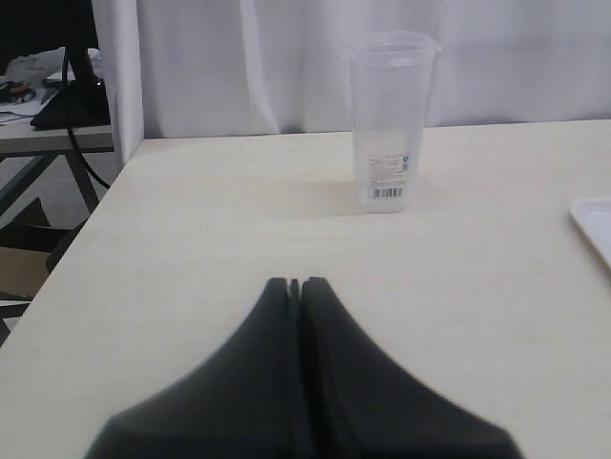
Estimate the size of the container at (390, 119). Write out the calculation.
True size ~ 18.5 cm
Edges: (368, 211), (398, 31)
Apparent size = sqrt((398 - 368)**2 + (211 - 31)**2) = 182 px
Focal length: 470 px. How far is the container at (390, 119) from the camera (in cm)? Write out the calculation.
Depth = focal length * true size / apparent size = 470 * 18.5 / 182 = 47.8 cm
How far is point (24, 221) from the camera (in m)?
1.36
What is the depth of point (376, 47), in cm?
47.5
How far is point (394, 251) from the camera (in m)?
0.45
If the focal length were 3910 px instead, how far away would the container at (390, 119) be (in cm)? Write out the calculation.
Depth = focal length * true size / apparent size = 3910 * 18.5 / 182 = 397.4 cm
